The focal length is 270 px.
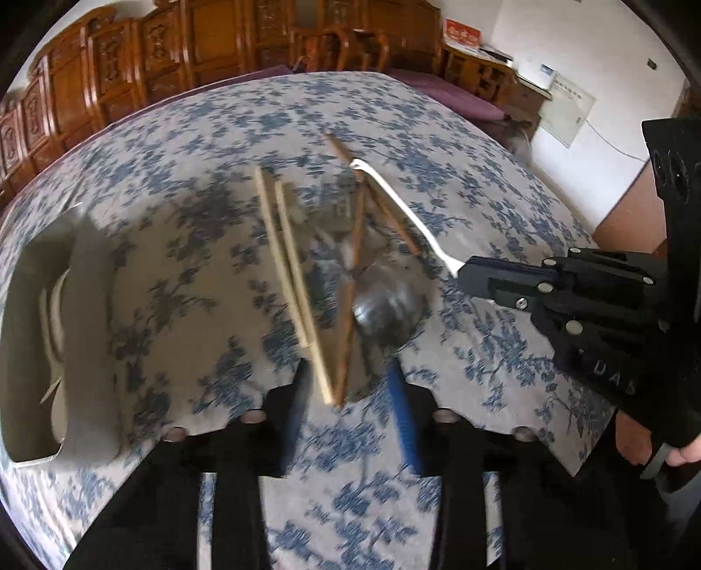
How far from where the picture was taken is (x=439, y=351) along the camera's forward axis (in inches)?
6.50

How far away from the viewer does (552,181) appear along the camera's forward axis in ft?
3.980

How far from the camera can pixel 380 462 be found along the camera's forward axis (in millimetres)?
128

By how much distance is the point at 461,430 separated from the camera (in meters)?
0.073

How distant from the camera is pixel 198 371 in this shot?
141 millimetres

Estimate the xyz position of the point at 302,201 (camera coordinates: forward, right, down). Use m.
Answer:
(0.219, -0.040, -0.083)

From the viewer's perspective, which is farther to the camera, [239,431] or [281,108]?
[281,108]

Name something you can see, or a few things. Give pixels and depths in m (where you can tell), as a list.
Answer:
- metal spoon (385,307): 0.172 m
- brown chopstick (355,245): 0.199 m
- grey tray (26,307)

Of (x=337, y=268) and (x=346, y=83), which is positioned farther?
(x=346, y=83)

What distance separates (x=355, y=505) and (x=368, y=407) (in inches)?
2.32

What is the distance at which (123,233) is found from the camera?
18.5cm

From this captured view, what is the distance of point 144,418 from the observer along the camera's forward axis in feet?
0.389

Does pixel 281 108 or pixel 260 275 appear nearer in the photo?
pixel 260 275

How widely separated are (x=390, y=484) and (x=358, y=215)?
0.196m

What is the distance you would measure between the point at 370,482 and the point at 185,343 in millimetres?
139

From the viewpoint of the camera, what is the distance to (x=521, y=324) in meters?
0.183

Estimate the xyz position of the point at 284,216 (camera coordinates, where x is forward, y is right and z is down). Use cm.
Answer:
(20.6, -5.3, -6.6)

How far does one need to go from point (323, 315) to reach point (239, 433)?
0.337 ft
